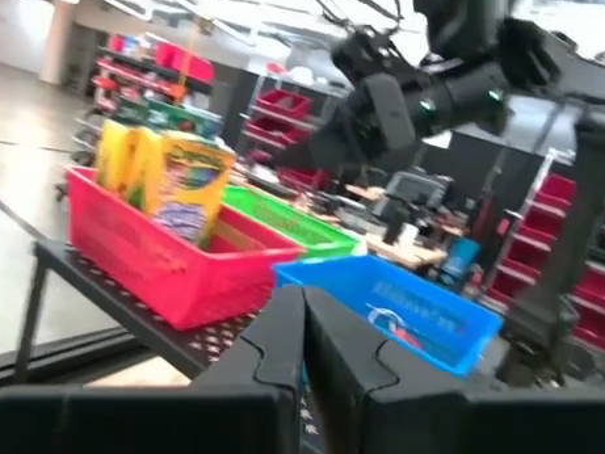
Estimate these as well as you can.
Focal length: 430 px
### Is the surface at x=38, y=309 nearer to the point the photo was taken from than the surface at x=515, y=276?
Yes

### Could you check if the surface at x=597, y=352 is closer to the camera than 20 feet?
Yes

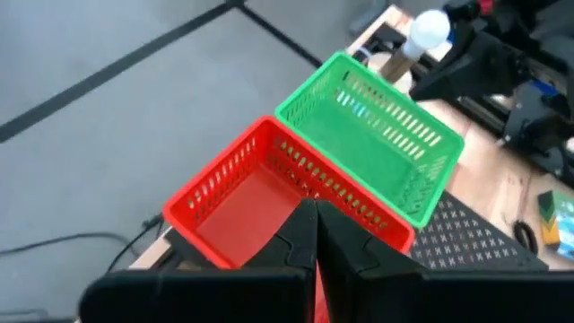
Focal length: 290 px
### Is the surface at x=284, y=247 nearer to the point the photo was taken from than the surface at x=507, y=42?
Yes

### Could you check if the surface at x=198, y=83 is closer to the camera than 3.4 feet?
No

